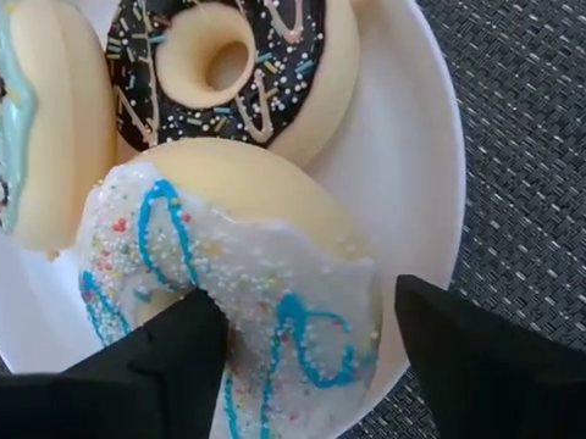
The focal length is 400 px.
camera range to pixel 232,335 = 9.2 cm
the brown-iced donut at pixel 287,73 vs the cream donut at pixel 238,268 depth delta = 2.2 cm
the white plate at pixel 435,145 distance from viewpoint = 10.9 cm
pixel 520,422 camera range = 6.2 cm
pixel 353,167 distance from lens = 13.0 cm
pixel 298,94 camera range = 10.7 cm
